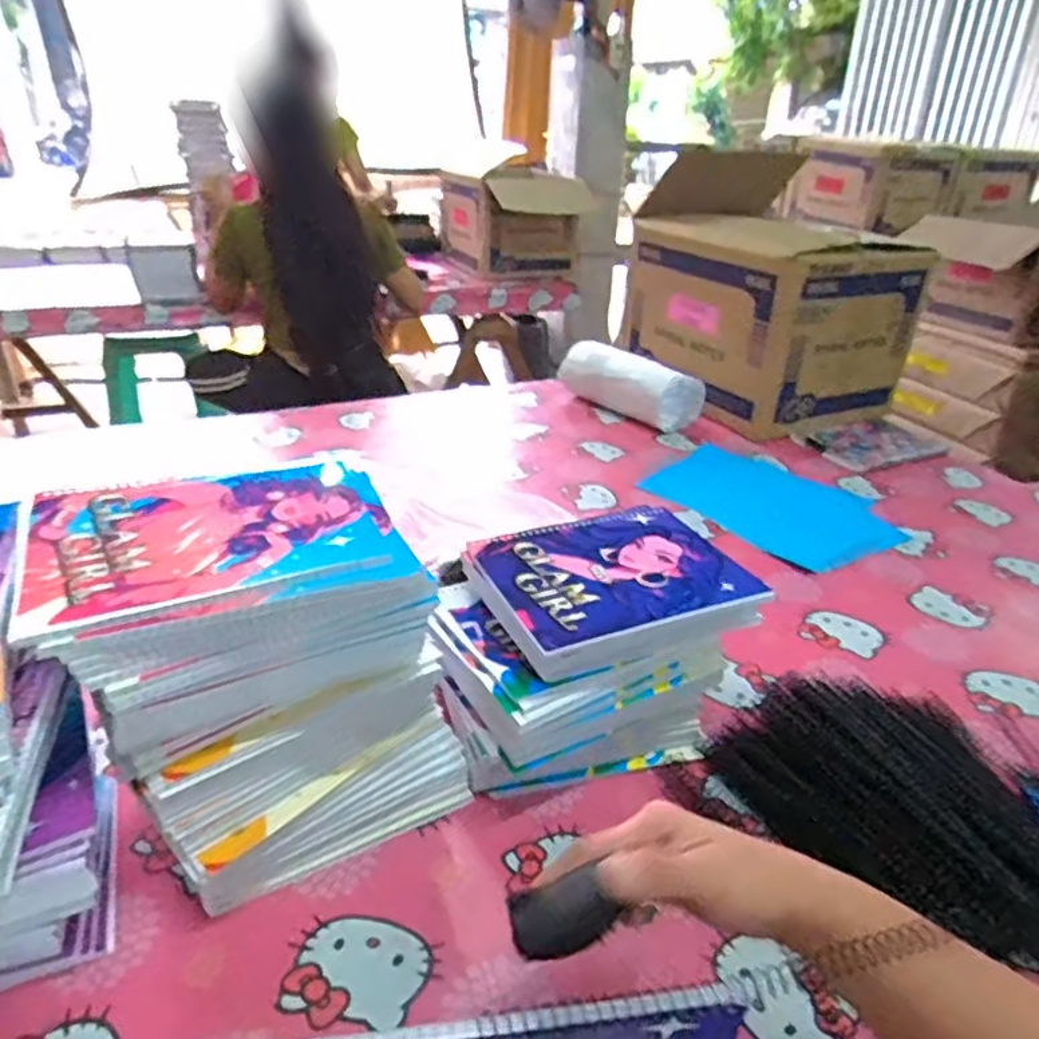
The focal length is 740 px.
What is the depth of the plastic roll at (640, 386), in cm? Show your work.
Opposite edges: (563, 357), (700, 414)
Actual size ≈ 26.8 cm
Size in pixels = √((700 − 563)² + (414 − 357)²) = 148 px
Distance from the camera = focal length × actual size / size in pixels = 740 × 26.8 / 148 = 134.0 cm
